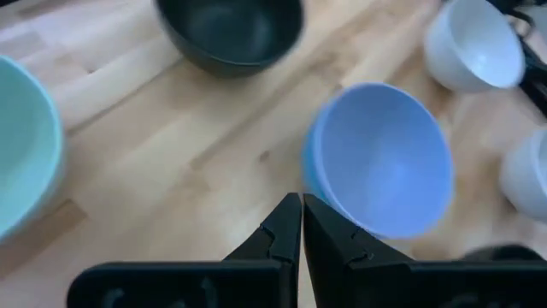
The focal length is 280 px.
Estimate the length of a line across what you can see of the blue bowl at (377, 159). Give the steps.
True size ≈ 15.5 cm
Edge pixels: (317, 116), (449, 204)
Apparent size = √((449 − 317)² + (204 − 116)²) = 159 px
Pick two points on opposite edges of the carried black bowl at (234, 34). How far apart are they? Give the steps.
True size ≈ 12.4 cm
Edge pixels: (170, 38), (297, 38)
Apparent size = 297 − 170 = 127 px
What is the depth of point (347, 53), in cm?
39.6
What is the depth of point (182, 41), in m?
0.237
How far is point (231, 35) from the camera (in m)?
0.321
